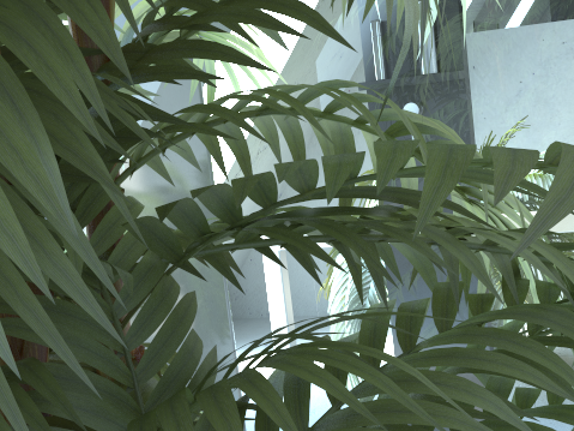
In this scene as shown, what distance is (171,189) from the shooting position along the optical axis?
187 centimetres

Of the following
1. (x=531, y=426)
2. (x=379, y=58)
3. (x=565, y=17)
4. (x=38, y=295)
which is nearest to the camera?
(x=38, y=295)

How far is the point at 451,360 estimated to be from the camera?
0.55 m

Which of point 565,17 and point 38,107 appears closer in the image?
point 38,107

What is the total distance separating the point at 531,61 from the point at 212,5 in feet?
3.65

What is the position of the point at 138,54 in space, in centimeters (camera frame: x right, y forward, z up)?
(-8, 61, 9)

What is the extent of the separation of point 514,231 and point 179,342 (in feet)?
0.64

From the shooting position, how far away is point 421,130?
2.24ft

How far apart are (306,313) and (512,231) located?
1.25 m

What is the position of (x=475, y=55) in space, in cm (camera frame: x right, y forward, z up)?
(29, 166, 25)

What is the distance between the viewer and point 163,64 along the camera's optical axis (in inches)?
23.7

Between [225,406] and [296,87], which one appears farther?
[296,87]

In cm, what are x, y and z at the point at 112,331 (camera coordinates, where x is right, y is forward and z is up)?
(-7, 39, -4)

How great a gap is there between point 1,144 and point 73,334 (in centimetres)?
20

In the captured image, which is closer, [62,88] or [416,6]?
[62,88]

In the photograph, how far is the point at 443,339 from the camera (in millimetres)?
573

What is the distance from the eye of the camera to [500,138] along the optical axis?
5.46 ft

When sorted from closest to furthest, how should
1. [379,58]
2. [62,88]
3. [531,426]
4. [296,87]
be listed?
1. [62,88]
2. [531,426]
3. [296,87]
4. [379,58]

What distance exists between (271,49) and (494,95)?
0.38 m

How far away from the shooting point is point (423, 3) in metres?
0.22

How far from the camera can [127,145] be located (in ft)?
1.95

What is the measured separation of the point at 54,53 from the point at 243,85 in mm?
1407

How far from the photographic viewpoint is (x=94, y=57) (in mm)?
621
